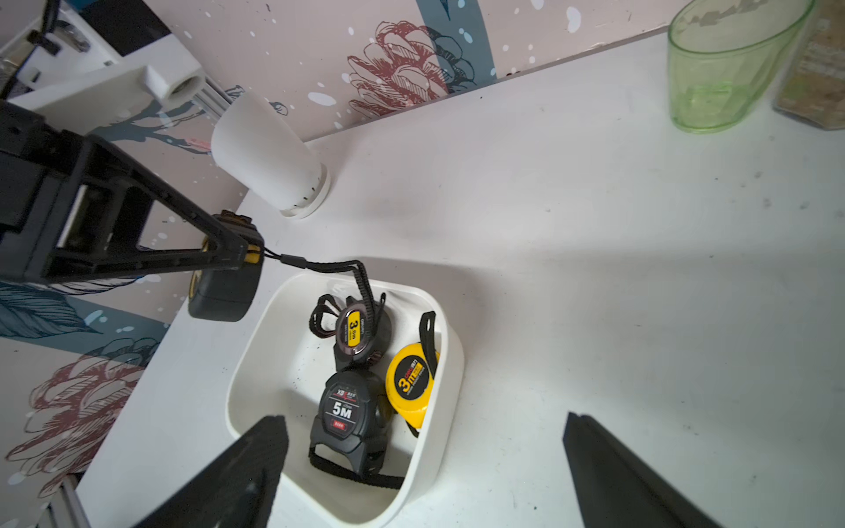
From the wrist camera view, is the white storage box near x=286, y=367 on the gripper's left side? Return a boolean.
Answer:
True
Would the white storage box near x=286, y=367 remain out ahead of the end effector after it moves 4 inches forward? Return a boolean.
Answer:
True
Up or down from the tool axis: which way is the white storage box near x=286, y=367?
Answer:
Down
